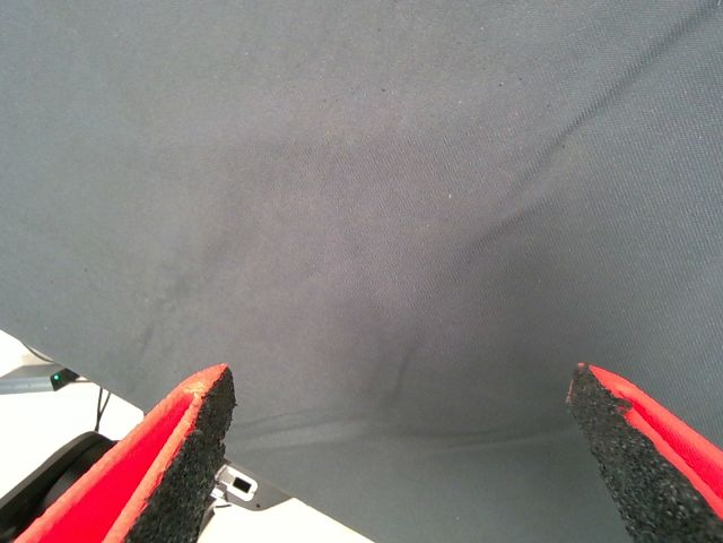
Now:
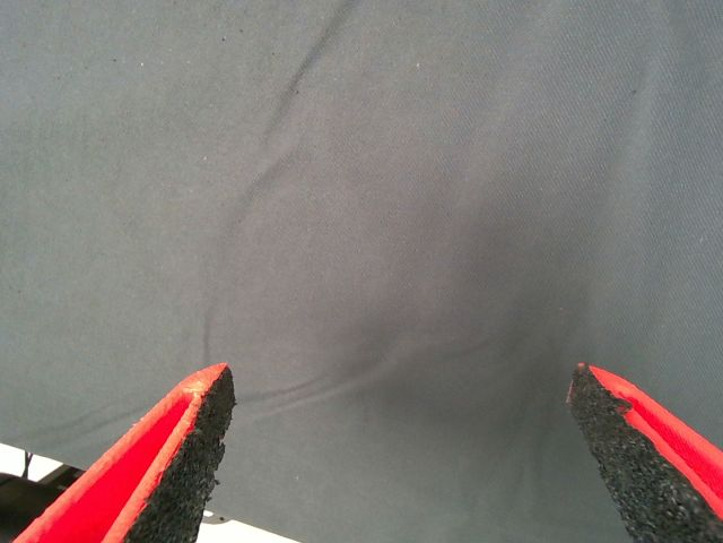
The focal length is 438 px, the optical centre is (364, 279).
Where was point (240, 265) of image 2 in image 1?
[459, 306]
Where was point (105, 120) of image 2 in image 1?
[358, 146]
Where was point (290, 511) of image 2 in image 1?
out of view
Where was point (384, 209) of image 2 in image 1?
[624, 275]
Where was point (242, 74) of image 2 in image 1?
[511, 121]
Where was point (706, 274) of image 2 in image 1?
out of view
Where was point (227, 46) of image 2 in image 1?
[502, 92]
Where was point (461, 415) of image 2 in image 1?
hidden
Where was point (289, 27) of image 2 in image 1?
[572, 82]
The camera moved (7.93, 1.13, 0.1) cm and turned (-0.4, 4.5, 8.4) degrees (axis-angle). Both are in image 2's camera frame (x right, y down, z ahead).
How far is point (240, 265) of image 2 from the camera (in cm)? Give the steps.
In image 1: (459, 306)
Lens distortion: small
Corrected for the turn = (459, 306) rotated by (0.4, -4.5, -8.4) degrees = (426, 291)
Shift in x = 426 - 240 = 186 px
Pixels from centre = 426 - 364 = 62 px
Depth = (focal length * move right - pixels from centre * move ahead) / shift = (438 * 7.93 - 62 * 0.1) / 186 = (3473.34 - 6.2) / 186 = 3467.14 / 186 = 18.6 cm
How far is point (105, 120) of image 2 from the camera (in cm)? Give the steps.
In image 1: (358, 146)
Lens distortion: small
Corrected for the turn = (358, 146) rotated by (0.4, -4.5, -8.4) degrees = (304, 147)
Shift in x = 304 - 105 = 199 px
Pixels from centre = 304 - 364 = -60 px
Depth = (focal length * move right - pixels from centre * move ahead) / shift = (438 * 7.93 - (-60) * 0.1) / 199 = (3473.34 - (-6)) / 199 = 3479.34 / 199 = 17.5 cm
